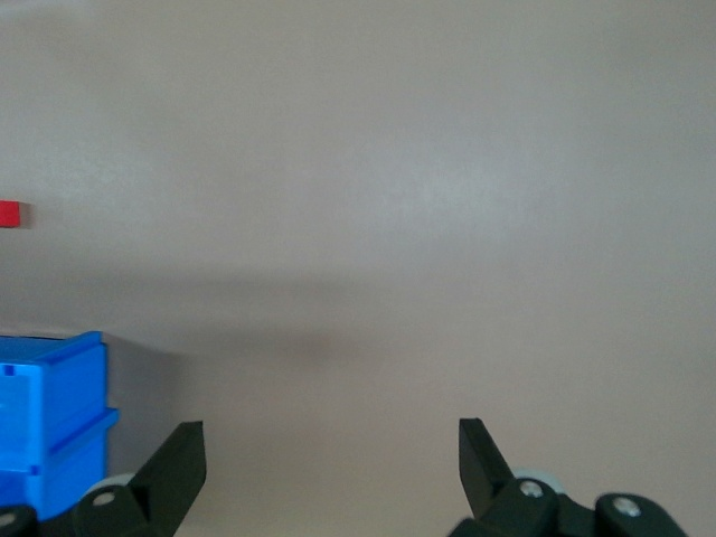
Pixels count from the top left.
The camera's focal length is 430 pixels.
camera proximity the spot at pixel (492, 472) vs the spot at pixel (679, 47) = the spot at pixel (492, 472)
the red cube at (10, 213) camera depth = 23.5 inches
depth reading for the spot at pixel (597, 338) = 23.3 inches
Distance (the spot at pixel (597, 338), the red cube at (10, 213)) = 32.7 inches
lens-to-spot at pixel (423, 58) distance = 22.2 inches
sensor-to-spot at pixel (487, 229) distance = 23.0 inches
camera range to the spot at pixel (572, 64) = 21.9 inches
